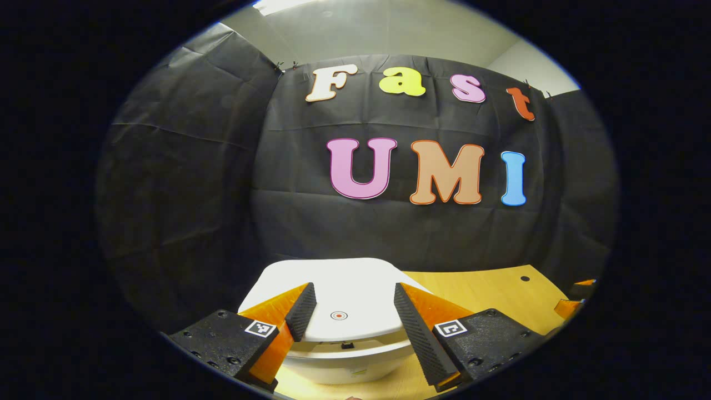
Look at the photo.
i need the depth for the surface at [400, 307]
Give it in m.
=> 0.112 metres from the camera.
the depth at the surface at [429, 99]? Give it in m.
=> About 0.637 metres.
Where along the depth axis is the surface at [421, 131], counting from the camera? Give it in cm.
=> Its depth is about 67.4 centimetres.
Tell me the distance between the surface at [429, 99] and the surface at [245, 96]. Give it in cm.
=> The distance is about 85.1 centimetres.
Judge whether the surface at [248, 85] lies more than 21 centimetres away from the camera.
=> yes
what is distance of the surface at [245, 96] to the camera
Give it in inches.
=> The surface at [245, 96] sits about 21.7 inches away.
